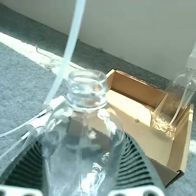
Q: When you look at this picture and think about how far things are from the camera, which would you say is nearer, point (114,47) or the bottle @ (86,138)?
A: The bottle @ (86,138).
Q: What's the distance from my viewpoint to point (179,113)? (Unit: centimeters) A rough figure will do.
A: 30 centimeters.
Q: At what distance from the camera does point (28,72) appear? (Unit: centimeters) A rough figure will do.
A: 36 centimeters.
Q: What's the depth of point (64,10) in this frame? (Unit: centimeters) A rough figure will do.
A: 51 centimeters.
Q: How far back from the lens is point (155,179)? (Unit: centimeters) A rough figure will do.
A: 8 centimeters.
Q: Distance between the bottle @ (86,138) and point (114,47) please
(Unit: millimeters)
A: 418 millimeters.
